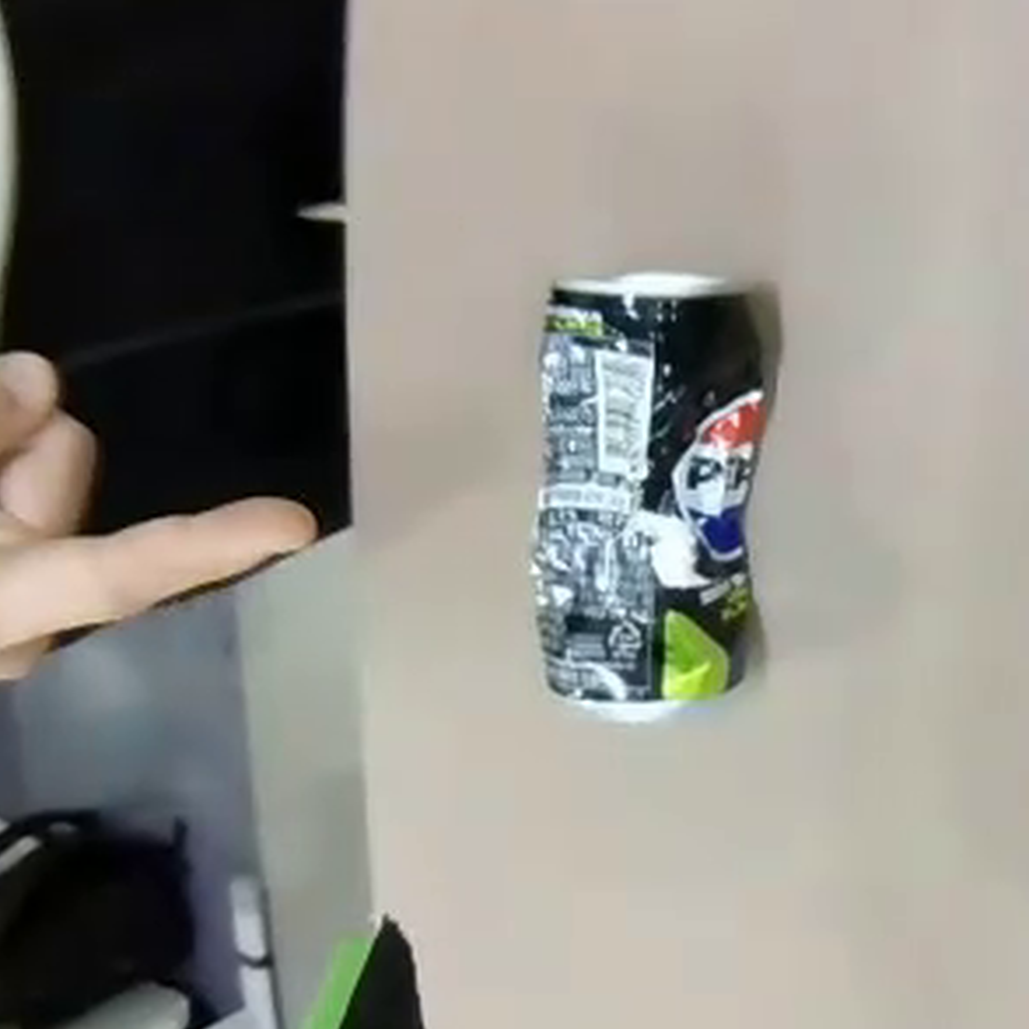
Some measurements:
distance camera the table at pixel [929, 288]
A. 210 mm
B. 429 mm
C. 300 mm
C
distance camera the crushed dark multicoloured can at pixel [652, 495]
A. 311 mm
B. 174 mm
A
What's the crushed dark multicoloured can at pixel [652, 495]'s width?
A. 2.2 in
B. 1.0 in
A
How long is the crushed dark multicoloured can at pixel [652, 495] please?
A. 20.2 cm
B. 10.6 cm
B
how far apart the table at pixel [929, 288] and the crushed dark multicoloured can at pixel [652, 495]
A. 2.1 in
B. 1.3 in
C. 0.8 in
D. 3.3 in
D
